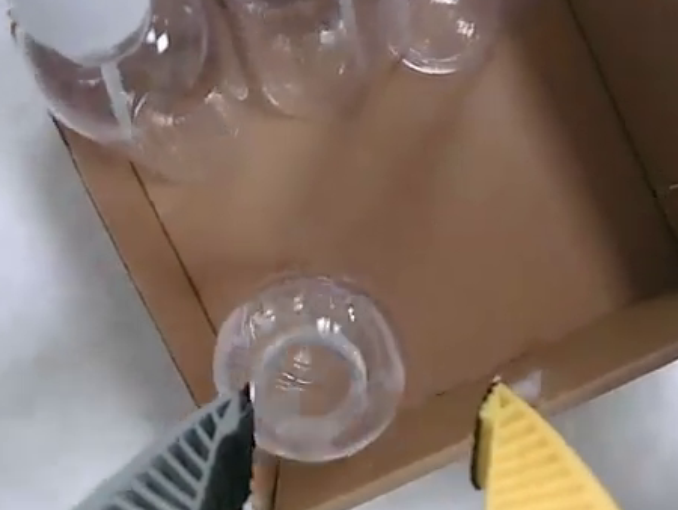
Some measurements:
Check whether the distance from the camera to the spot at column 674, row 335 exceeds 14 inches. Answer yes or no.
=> No
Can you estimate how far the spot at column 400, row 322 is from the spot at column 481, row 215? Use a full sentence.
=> Measured in 3D, the distance from the spot at column 481, row 215 to the spot at column 400, row 322 is 1.8 inches.
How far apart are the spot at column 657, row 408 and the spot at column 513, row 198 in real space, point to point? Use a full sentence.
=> The estimated distance from the spot at column 513, row 198 to the spot at column 657, row 408 is 3.4 inches.
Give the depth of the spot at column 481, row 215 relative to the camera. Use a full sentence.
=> The estimated depth of the spot at column 481, row 215 from the camera is 9.1 inches.
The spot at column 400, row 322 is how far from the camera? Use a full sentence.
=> The image puts the spot at column 400, row 322 at a depth of 9.0 inches.
